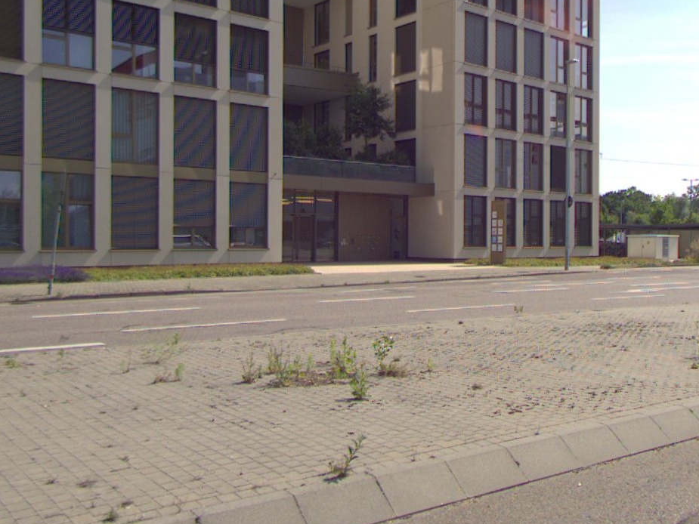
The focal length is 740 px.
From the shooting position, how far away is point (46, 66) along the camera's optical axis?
2963 cm

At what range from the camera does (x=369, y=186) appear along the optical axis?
44.7 metres

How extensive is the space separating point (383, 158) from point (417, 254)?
19.3 ft

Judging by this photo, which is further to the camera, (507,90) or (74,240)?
(507,90)

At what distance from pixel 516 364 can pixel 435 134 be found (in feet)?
125

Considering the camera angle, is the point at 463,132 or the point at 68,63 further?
the point at 463,132

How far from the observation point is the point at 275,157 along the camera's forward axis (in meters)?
36.0

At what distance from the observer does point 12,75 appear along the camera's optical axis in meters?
29.0

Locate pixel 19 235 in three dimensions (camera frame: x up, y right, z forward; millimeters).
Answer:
(971, -12633, 29325)

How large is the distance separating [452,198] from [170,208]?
17.2 metres

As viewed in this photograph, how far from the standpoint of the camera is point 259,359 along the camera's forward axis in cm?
728

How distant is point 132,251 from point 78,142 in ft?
15.8

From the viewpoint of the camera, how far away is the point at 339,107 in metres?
51.7

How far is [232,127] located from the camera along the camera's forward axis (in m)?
34.8

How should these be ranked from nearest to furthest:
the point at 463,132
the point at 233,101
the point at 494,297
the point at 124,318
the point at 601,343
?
the point at 601,343 < the point at 124,318 < the point at 494,297 < the point at 233,101 < the point at 463,132

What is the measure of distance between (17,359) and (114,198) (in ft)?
83.9

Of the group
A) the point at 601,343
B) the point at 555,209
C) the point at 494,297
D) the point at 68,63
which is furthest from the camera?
the point at 555,209

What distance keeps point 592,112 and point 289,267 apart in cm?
3025

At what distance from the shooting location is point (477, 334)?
9.06m

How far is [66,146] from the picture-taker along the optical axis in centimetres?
3033

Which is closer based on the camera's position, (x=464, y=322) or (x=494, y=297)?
(x=464, y=322)

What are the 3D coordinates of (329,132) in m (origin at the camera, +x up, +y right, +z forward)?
(7.35, -1.14, 43.82)

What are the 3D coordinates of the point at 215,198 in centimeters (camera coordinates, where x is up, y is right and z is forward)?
(280, -603, 3414)
